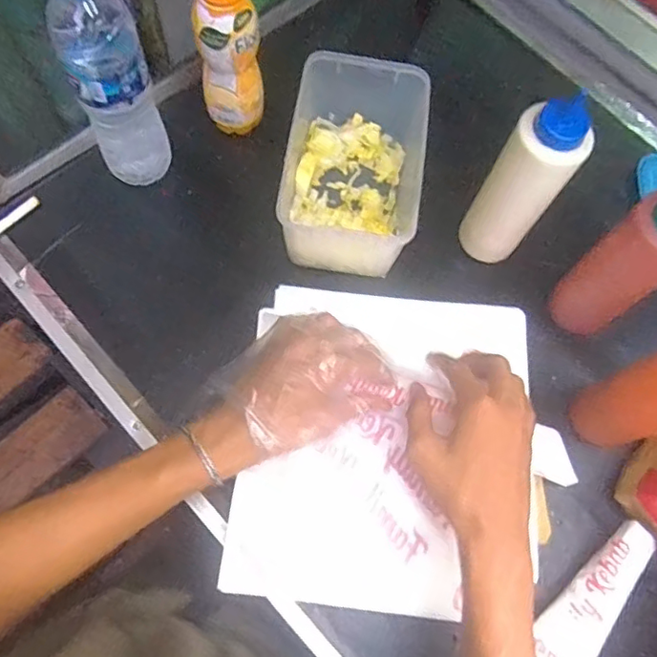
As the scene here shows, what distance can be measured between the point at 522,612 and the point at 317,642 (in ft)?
0.571

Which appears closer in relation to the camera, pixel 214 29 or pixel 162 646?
pixel 162 646

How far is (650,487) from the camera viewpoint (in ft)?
1.569

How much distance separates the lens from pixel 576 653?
447mm

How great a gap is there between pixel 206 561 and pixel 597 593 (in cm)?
31.9

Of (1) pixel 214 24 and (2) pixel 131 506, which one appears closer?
(2) pixel 131 506

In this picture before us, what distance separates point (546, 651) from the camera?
0.451 meters

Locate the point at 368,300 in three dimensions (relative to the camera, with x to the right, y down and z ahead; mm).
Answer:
(40, -29, 577)

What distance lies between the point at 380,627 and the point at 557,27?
0.717 metres

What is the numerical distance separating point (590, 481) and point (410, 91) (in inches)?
16.13

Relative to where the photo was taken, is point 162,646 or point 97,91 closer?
point 162,646

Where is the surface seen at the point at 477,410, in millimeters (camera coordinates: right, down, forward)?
(112, 61, 428)

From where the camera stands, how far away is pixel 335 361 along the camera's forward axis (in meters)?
0.438

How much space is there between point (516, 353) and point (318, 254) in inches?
8.40

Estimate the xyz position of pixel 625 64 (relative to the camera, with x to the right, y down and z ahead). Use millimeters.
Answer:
(365, -325, 699)

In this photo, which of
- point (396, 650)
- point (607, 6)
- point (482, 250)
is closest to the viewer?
point (396, 650)

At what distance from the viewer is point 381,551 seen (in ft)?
1.599

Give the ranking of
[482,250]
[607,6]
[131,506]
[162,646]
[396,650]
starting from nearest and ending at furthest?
[162,646] → [131,506] → [396,650] → [482,250] → [607,6]

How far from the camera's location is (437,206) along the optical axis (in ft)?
2.632

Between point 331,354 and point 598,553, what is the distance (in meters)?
0.289

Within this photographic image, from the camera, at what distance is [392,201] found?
0.602 metres

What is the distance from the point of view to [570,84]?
68.5 cm

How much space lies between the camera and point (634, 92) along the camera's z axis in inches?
26.83
